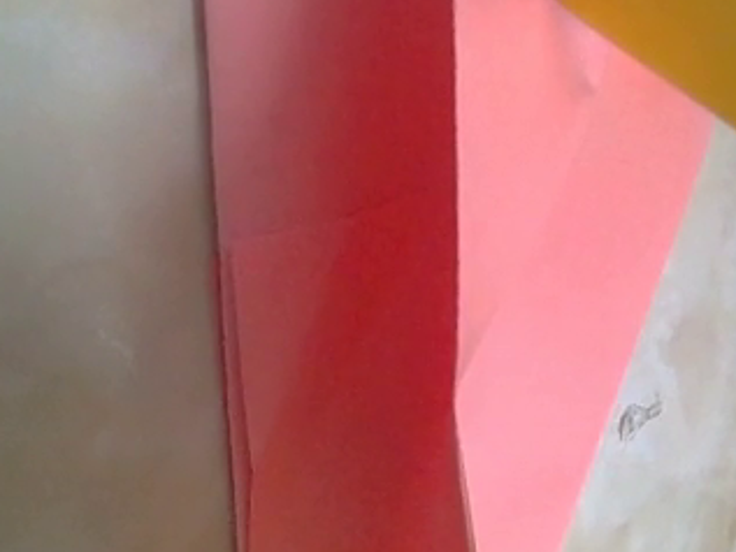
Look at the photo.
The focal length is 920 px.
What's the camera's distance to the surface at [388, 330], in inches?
Roughly 3.5 in.
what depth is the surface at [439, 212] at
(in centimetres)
About 8.6 cm.
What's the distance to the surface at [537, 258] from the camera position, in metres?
About 0.118 m from the camera.
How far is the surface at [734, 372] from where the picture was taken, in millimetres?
Somewhere near 176 mm.
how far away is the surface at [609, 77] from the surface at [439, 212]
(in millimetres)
That's roughly 45 mm.
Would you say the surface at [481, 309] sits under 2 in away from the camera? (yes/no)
no
